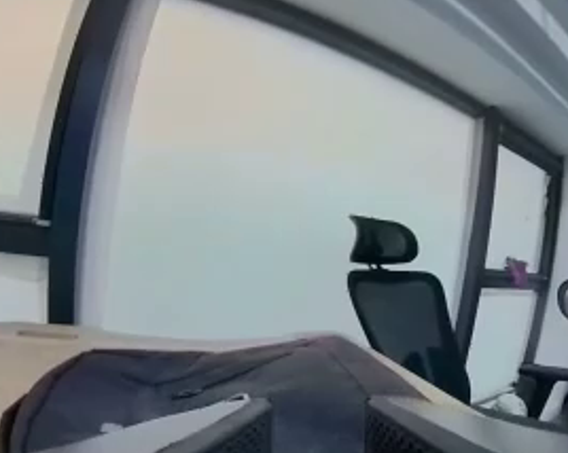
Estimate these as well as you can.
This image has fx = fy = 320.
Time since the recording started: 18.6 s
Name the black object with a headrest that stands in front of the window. An office chair
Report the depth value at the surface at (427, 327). ~94.3 centimeters
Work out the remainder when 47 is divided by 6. The remainder is 5
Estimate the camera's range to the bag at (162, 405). ~32.6 centimeters
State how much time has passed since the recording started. 18.6 seconds
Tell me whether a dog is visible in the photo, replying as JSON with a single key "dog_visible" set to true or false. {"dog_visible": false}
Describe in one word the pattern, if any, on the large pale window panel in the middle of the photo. Plain
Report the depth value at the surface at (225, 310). ~101.1 centimeters
